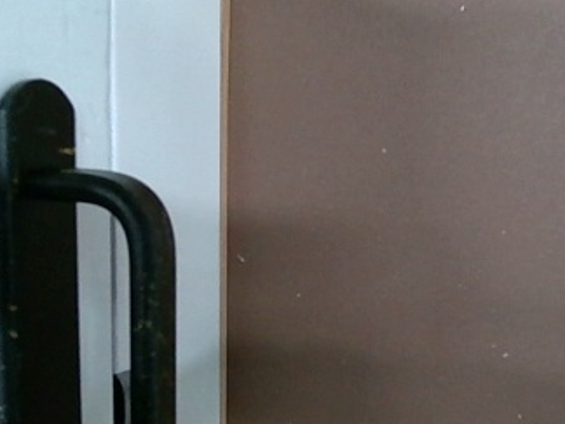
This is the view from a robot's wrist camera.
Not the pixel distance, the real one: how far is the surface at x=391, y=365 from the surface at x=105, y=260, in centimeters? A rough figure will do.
17 cm

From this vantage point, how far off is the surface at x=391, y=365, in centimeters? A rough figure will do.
31 cm

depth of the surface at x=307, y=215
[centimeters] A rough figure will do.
31 cm

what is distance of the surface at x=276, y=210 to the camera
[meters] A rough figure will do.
0.32 m

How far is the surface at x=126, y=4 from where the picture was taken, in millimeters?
211 mm

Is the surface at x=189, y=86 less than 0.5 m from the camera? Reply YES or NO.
YES

